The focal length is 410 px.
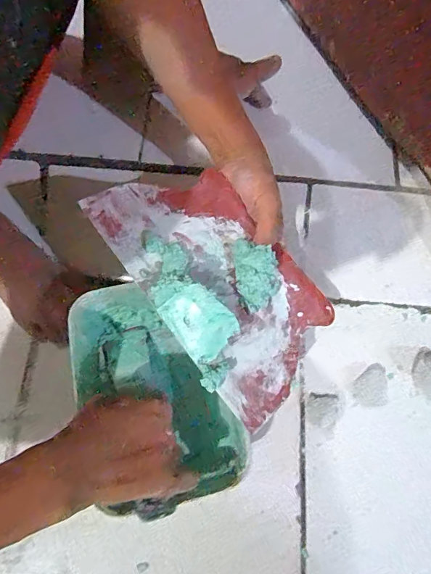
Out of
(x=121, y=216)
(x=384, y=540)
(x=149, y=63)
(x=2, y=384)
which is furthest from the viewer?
(x=2, y=384)

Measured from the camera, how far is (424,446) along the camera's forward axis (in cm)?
43.9

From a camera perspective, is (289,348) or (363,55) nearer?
(289,348)

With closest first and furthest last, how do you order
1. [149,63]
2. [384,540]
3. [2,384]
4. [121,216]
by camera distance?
[121,216], [149,63], [384,540], [2,384]

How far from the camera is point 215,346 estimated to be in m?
0.302

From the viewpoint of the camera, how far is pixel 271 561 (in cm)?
39.3

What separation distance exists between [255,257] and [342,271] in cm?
18.3

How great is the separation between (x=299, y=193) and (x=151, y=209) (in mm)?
203

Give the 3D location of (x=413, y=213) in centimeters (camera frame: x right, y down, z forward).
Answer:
(22.9, -8.5, 47.7)

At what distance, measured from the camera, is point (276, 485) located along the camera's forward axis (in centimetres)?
41.6

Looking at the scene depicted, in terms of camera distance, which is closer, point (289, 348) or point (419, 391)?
point (289, 348)

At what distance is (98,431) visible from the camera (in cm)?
32.7

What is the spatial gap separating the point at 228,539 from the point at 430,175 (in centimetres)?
43.3

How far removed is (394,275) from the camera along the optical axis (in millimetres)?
482

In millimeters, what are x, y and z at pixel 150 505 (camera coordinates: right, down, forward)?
(-50, 167, 315)

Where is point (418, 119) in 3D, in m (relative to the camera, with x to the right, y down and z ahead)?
(0.216, -0.178, 0.441)

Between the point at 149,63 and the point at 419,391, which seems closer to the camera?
the point at 149,63

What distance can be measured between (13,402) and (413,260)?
47.3cm

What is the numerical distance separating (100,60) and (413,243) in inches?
15.05

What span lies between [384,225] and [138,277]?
0.313 meters

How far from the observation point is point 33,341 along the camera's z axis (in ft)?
1.489

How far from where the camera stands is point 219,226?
1.208 feet

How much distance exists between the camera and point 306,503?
40.9cm
